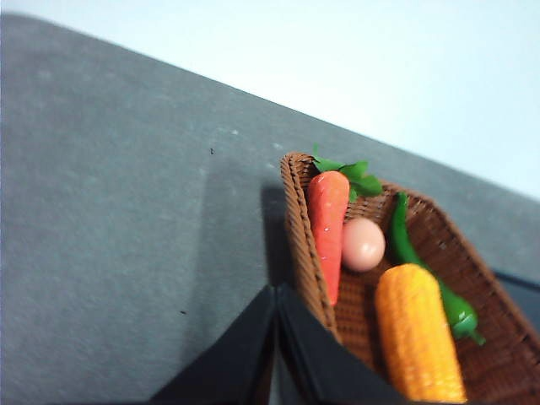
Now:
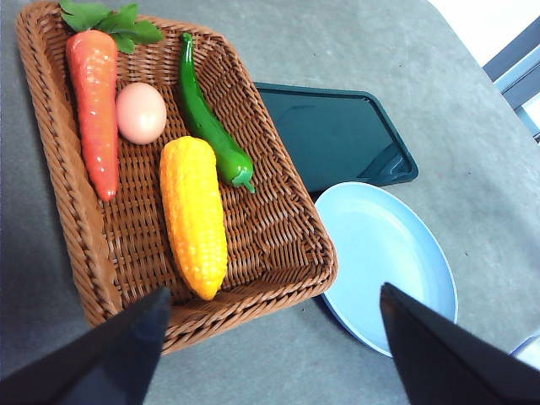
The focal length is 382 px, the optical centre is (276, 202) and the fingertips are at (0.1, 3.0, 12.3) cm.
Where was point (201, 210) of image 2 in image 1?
[434, 335]
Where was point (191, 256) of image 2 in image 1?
[425, 387]
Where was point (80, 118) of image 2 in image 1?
[316, 232]
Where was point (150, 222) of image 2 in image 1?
[362, 347]
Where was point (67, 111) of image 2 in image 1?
[309, 223]
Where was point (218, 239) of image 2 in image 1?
[455, 374]
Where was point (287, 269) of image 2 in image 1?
out of view
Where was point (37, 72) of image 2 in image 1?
[294, 188]
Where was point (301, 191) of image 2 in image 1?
out of view
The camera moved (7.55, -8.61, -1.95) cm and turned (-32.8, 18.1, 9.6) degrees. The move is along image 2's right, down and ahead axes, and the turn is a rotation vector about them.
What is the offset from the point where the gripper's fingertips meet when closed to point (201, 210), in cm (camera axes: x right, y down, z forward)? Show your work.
In image 1: (434, 335)
Lens distortion: small
Without the rotation = (434, 335) rotated by (32.8, -18.1, -9.6) degrees = (302, 91)
Disparity in y = 91 − 210 = -119 px
Pixels from centre = 91 − 202 = -111 px
Depth = (focal length × move down − pixels from centre × move ahead) ÷ disparity = (382 × (-8.61) − (-111) × (-1.95)) ÷ (-119) = (-3289.02 − 216.45) ÷ (-119) = -3505.47 ÷ (-119) = 29.5 cm
Right of the camera = (x − centre x) × depth ÷ focal length = (201 − 276) × 29.5 ÷ 382 = -5.8 cm
Down from the camera = (y − centre y) × depth ÷ focal length = (210 − 202) × 29.5 ÷ 382 = 0.6 cm
Offset = (right, down, depth) − fingertips = (-5.8, 0.6, 29.5) − (0.1, 3.0, 12.3) = (-5.9, -2.4, 17.2) cm
Between the fingers? no
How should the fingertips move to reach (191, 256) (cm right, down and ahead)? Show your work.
In image 1: (425, 387)
Lens distortion: small
Without the rotation = (425, 387) rotated by (32.8, -18.1, -9.6) degrees = (296, 137)
Disparity in y = 137 − 256 = -119 px
Pixels from centre = 137 − 202 = -65 px
Depth = (focal length × move down − pixels from centre × move ahead) ÷ disparity = (382 × (-8.61) − (-65) × (-1.95)) ÷ (-119) = (-3289.02 − 126.75) ÷ (-119) = -3415.77 ÷ (-119) = 28.7 cm
Right of the camera = (x − centre x) × depth ÷ focal length = (191 − 276) × 28.7 ÷ 382 = -6.4 cm
Down from the camera = (y − centre y) × depth ÷ focal length = (256 − 202) × 28.7 ÷ 382 = 4.1 cm
Offset = (right, down, depth) − fingertips = (-6.4, 4.1, 28.7) − (0.1, 3.0, 12.3) = (-6.5, 1.1, 16.4) cm
Between the fingers? no
